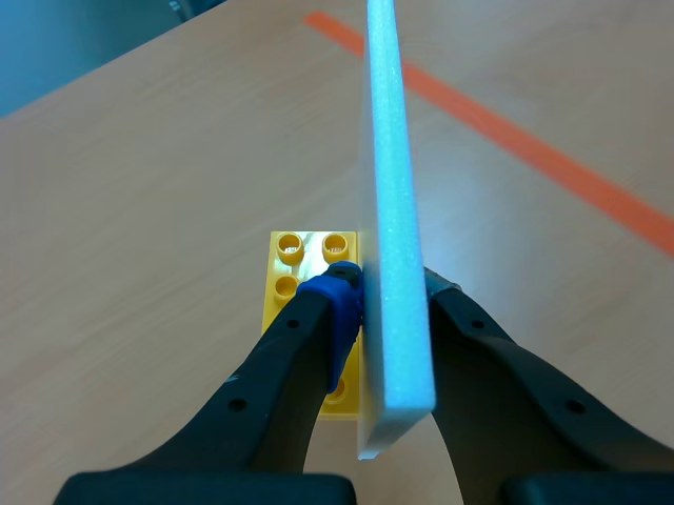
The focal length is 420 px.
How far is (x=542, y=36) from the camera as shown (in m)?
0.292

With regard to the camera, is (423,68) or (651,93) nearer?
(651,93)

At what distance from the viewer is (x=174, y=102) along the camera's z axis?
12.88 inches

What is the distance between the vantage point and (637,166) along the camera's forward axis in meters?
0.224

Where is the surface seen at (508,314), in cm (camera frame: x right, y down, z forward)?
(7.9, 2.5, 19.5)

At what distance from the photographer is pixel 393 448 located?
0.173m

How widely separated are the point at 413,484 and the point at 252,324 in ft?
0.349

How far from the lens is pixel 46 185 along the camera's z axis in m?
0.303

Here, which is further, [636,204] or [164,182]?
[164,182]

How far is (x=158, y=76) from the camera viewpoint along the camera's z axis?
1.152ft

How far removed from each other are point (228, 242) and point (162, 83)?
0.189 meters

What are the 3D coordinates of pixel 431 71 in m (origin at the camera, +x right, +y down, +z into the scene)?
(0.064, -0.135, 0.292)

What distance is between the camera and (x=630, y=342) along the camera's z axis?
0.179m

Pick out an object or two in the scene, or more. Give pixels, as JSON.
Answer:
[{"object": "card", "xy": [395, 209]}]

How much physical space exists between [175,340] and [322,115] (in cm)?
17.7

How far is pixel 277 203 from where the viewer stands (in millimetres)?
254

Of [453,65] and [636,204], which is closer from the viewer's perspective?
[636,204]

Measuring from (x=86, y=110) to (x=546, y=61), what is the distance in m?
0.359
